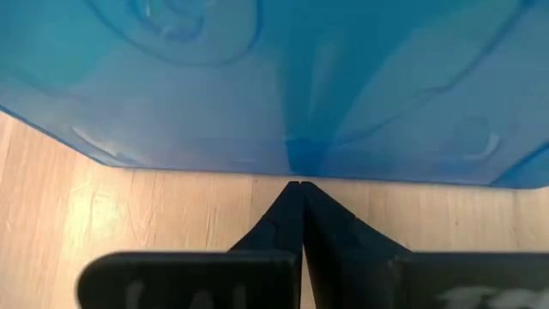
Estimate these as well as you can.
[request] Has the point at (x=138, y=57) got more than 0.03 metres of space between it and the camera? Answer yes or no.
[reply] yes
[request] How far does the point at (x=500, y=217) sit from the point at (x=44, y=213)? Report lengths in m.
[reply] 0.201 metres
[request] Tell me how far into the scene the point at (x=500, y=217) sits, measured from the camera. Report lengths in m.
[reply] 0.096 metres
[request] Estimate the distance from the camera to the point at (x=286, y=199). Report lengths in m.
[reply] 0.086 metres
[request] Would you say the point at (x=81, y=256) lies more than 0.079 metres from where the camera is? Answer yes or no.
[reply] yes
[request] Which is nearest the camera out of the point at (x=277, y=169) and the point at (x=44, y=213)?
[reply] the point at (x=277, y=169)
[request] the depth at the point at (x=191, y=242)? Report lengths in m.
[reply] 0.120 metres
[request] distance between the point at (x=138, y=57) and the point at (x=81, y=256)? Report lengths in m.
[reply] 0.117 metres
